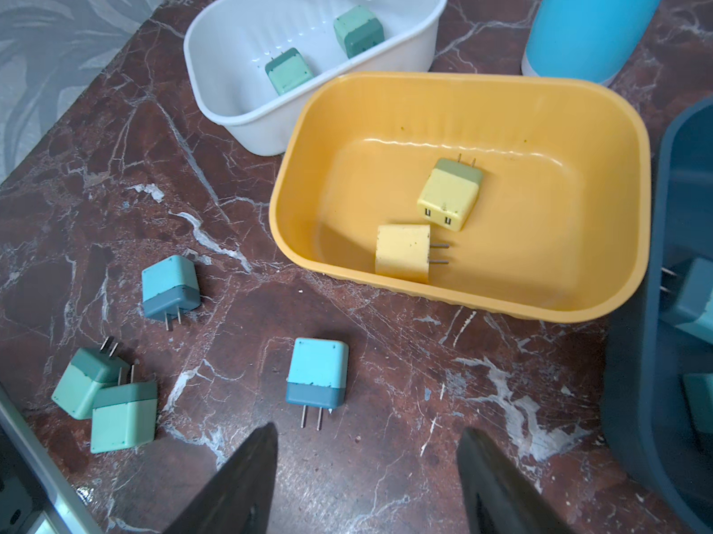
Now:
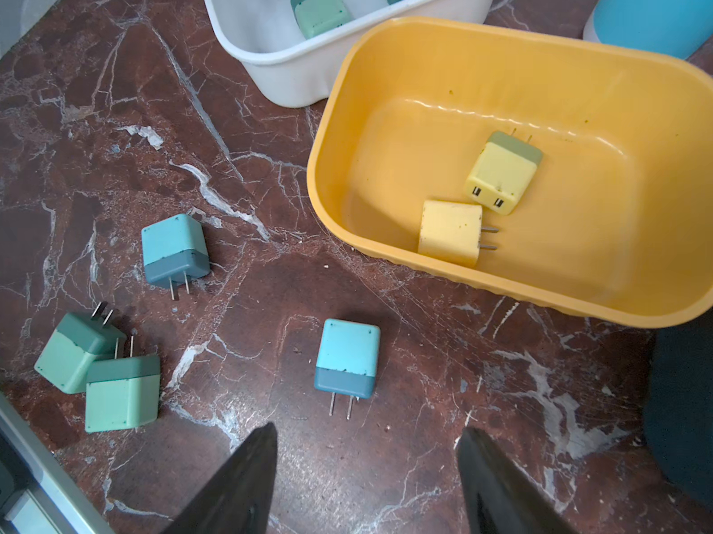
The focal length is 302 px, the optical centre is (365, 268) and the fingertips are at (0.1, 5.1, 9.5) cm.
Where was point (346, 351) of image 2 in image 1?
[313, 366]
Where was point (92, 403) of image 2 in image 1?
[97, 426]
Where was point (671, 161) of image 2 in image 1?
[601, 168]
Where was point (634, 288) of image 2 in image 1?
[578, 288]
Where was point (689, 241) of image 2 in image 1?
[615, 239]
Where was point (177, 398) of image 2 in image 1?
[171, 420]
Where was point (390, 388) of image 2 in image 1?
[359, 401]
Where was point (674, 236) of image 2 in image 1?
[606, 235]
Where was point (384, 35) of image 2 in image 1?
[333, 91]
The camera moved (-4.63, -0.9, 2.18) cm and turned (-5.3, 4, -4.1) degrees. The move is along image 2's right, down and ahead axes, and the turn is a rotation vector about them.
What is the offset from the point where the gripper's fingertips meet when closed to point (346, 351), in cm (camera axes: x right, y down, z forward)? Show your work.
In image 1: (313, 366)
Lens distortion: small
Without the rotation = (313, 366) rotated by (5.3, -4, 4.1) degrees = (287, 333)
Parallax in x = 287 - 346 = -59 px
Pixels from centre = 287 - 365 = -78 px
Depth = (focal length * move right - pixels from centre * move ahead) / parallax = (302 * (-4.63) - (-78) * 2.18) / (-59) = (-1398.26 - (-170.04)) / (-59) = -1228.22 / (-59) = 20.8 cm
Right of the camera: about -1.3 cm
Down from the camera: about 5.4 cm
From the fingertips = (right, down, depth) - fingertips = (-1.3, 5.4, 20.8) - (0.1, 5.1, 9.5) = (-1.4, 0.3, 11.3) cm
If I closed now, would that point be between the fingertips? no
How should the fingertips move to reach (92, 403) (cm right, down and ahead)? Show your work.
In image 1: (97, 426)
Lens distortion: small
Without the rotation = (97, 426) rotated by (5.3, -4, 4.1) degrees = (59, 381)
Parallax in x = 59 - 92 = -33 px
Pixels from centre = 59 - 365 = -306 px
Depth = (focal length * move right - pixels from centre * move ahead) / parallax = (302 * (-4.63) - (-306) * 2.18) / (-33) = (-1398.26 - (-667.08)) / (-33) = -731.18 / (-33) = 22.2 cm
Right of the camera: about -20.1 cm
Down from the camera: about 9.3 cm
From the fingertips = (right, down, depth) - fingertips = (-20.1, 9.3, 22.2) - (0.1, 5.1, 9.5) = (-20.2, 4.2, 12.7) cm
If I closed now, would that point be between the fingertips? no
